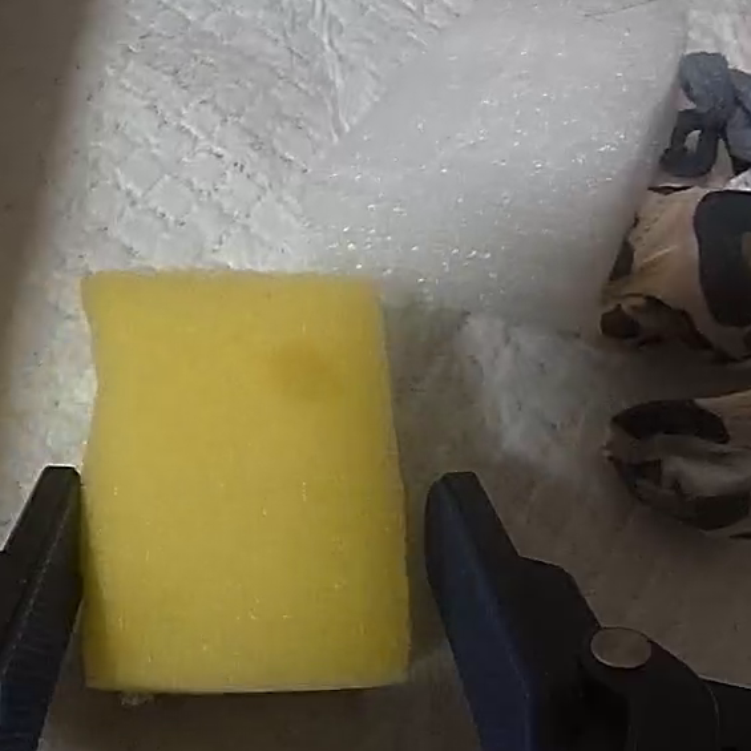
Q: If one arm comes in from the left edge of the photo and another from the right, which arm is nearer to the yellow sponge, right or left?
A: Left.
Q: To move the yellow sponge toward the frame edge it is already nearest, should the wrist yaw left or right?
A: Right.
